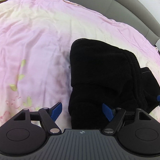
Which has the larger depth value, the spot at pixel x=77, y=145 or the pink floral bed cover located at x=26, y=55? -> the pink floral bed cover located at x=26, y=55
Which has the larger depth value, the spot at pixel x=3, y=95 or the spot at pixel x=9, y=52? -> the spot at pixel x=9, y=52
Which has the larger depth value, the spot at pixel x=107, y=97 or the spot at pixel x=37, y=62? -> the spot at pixel x=37, y=62
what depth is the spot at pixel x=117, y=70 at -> 16.0 centimeters
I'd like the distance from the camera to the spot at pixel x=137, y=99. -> 17.3 centimeters
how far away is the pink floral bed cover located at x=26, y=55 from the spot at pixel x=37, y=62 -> 3.7 centimeters
